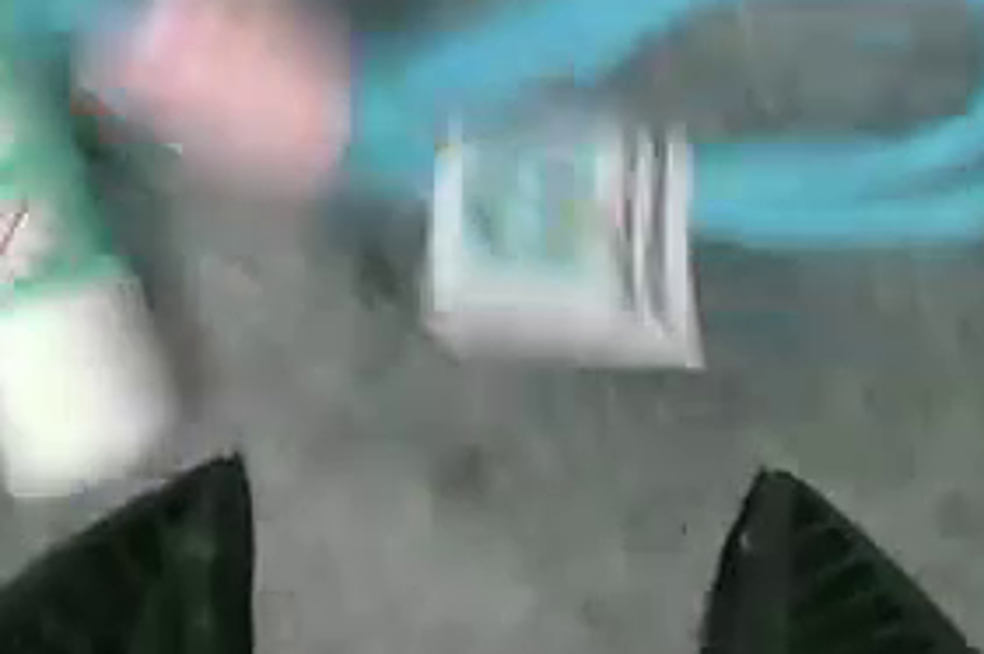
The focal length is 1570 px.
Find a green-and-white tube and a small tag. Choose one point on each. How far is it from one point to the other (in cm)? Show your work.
Green-and-white tube: pixel (50, 344), depth ≈ 17.5 cm
Small tag: pixel (565, 218), depth ≈ 19.2 cm
Offset across the image ≈ 6.1 cm
Depth offset = 19.2 - 17.5 = 1.7 cm
Distance = √(offset across the image² + depth offset²) = √(6.1² + 1.7²) = 6.3 cm
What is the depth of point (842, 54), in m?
0.196
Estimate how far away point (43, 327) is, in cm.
17.5
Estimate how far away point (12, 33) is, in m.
0.181
